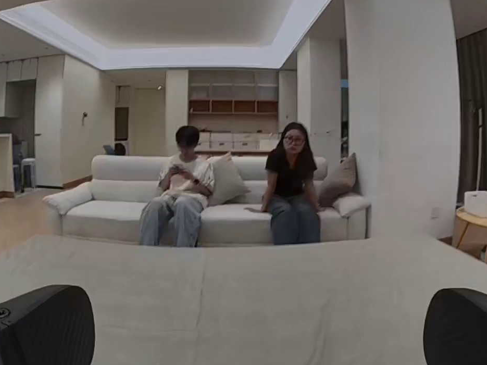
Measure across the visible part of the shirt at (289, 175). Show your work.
Physical span ≈ 32.4 cm
Endpoints: (266, 170), (307, 180)
Span in pixels = sqrt((307 - 266)^2 + (180 - 170)^2) = 42 px
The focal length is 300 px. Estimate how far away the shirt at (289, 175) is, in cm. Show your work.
Depth = focal length * physical span / span in pixels = 300 * 32.4 / 42 = 231.4 cm
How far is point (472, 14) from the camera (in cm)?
259.7
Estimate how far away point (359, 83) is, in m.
2.368
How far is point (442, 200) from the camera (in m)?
2.130
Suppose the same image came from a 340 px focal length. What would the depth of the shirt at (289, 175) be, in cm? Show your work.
Depth = focal length * physical span / span in pixels = 340 * 32.4 / 42 = 262.3 cm
